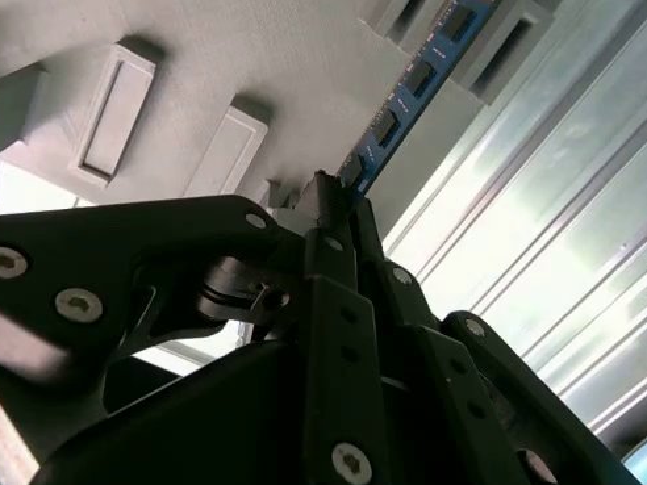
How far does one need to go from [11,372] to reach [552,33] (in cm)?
21.6

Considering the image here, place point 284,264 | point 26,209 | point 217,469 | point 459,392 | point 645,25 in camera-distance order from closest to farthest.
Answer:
point 217,469
point 459,392
point 284,264
point 645,25
point 26,209

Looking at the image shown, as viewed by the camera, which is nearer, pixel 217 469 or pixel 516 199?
pixel 217 469

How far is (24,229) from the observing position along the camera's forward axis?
0.269 ft

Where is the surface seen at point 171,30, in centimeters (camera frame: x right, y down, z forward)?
(-5.7, -8.0, 19.4)

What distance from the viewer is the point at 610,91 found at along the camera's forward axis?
220mm

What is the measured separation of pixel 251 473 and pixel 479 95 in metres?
0.16

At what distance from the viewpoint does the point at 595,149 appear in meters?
0.23

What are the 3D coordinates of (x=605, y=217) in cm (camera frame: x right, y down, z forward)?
(13.2, -1.2, 24.9)

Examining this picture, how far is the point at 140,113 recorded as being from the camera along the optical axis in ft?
0.67

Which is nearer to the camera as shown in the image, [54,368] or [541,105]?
[54,368]

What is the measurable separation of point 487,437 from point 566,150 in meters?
0.18

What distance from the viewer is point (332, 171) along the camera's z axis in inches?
8.88

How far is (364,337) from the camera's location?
9.3 centimetres

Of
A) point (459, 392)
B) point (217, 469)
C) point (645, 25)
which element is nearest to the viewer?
point (217, 469)

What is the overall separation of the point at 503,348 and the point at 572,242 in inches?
6.25

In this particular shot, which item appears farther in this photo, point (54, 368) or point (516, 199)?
point (516, 199)

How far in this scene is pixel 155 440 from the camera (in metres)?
0.06

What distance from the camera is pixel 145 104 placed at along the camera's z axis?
207 millimetres

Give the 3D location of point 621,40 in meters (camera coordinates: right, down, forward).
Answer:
(0.117, -0.080, 0.210)

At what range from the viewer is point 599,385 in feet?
0.99

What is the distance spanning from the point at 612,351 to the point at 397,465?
258 millimetres

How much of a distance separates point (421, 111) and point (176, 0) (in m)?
0.11
